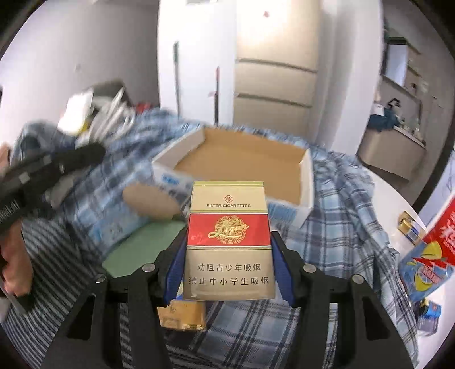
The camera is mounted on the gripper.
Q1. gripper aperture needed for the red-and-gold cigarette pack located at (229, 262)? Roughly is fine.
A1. 5 cm

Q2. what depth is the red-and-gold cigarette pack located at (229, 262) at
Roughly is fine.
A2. 10 cm

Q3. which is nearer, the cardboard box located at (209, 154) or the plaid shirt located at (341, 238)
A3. the plaid shirt

